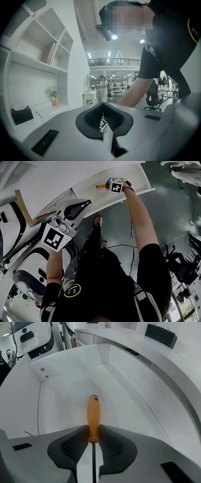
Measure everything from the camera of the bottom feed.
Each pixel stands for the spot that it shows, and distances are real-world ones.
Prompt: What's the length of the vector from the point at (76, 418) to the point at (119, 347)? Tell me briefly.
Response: 230 mm or so.

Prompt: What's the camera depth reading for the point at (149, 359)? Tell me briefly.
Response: Estimated at 65 mm.

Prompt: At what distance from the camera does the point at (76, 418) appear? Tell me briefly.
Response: 142 mm from the camera.

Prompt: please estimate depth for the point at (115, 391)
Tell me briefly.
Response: I'd say 173 mm.

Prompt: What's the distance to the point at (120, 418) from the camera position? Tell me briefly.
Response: Estimated at 145 mm.

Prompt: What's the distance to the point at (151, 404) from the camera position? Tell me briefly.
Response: Depth: 145 mm.

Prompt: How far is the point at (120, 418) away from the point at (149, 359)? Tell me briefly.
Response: Roughly 124 mm.

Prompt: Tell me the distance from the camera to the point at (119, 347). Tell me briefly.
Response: 154 mm.

